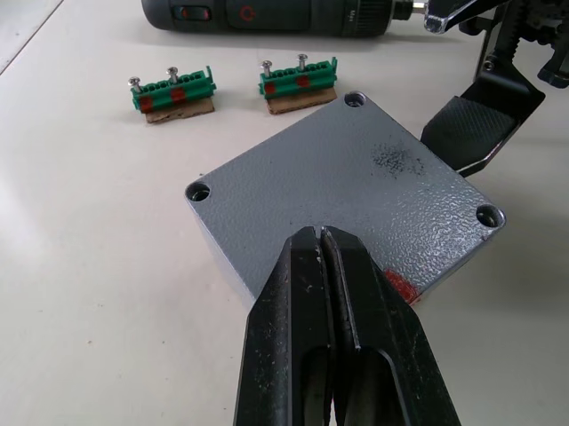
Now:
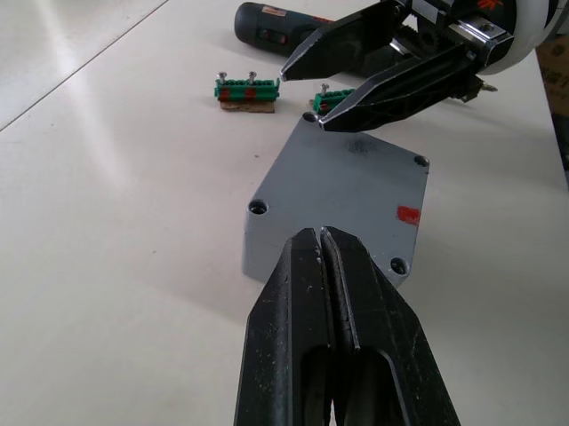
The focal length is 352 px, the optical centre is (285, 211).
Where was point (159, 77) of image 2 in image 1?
[66, 101]
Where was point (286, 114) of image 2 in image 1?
[231, 108]
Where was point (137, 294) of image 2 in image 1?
[76, 411]
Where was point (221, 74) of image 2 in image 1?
[133, 80]
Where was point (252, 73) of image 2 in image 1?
[171, 69]
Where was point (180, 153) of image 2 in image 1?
[105, 197]
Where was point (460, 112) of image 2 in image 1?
[441, 50]
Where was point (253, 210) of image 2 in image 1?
moved
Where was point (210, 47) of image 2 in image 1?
[123, 46]
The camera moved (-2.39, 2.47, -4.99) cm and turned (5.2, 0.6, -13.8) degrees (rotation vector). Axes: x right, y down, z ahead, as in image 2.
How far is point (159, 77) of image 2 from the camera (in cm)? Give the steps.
In image 1: (66, 101)
Lens distortion: small
Without the rotation = (66, 101) rotated by (-5.2, -0.6, 13.8) degrees = (96, 87)
Disparity in x = 96 - 159 = -63 px
Pixels from centre = 96 - 285 = -189 px
Depth = (focal length * move right - pixels from centre * move ahead) / disparity = (352 * (-2.39) - (-189) * (-4.99)) / (-63) = (-841.28 - 943.11) / (-63) = -1784.39 / (-63) = 28.3 cm
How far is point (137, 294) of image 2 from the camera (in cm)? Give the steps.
In image 1: (76, 411)
Lens distortion: small
Without the rotation = (76, 411) rotated by (-5.2, -0.6, 13.8) degrees = (12, 396)
Disparity in x = 12 - 137 = -125 px
Pixels from centre = 12 - 285 = -273 px
Depth = (focal length * move right - pixels from centre * move ahead) / disparity = (352 * (-2.39) - (-273) * (-4.99)) / (-125) = (-841.28 - 1362.27) / (-125) = -2203.55 / (-125) = 17.6 cm
